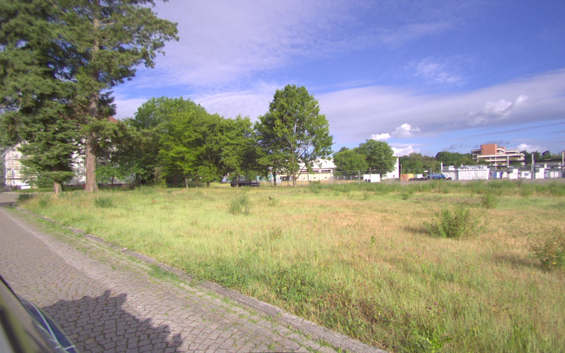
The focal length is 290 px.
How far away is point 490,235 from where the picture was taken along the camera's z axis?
22.5 feet

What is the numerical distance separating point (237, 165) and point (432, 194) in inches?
1035

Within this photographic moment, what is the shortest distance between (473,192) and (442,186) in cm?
236

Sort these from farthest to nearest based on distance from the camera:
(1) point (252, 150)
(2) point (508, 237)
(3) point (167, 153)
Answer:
(3) point (167, 153) → (1) point (252, 150) → (2) point (508, 237)

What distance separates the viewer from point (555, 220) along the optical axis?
8671mm

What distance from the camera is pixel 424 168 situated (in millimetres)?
26915

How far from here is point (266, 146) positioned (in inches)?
1341

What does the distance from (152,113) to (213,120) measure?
838 inches

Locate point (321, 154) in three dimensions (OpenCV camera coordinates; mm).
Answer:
(4592, -2143, 31188)

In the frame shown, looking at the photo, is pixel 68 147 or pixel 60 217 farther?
pixel 68 147

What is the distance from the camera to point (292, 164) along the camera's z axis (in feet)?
100

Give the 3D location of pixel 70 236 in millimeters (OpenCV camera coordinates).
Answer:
(-6175, 1781, 8736)

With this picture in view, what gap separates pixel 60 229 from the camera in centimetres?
1016

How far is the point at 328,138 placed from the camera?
31.2 m

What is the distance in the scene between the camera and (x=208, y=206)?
52.6 ft

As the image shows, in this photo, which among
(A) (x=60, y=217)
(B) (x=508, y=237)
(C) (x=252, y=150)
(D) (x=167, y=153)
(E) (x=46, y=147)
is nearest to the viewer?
(B) (x=508, y=237)

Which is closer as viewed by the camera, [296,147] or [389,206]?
[389,206]

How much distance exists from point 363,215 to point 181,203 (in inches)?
441

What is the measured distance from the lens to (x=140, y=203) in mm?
17421

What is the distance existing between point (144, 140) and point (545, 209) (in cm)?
2858

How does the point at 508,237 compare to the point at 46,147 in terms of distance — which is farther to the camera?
the point at 46,147

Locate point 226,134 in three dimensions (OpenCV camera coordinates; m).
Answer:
(-6.81, -5.22, 38.69)

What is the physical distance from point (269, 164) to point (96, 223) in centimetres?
2174
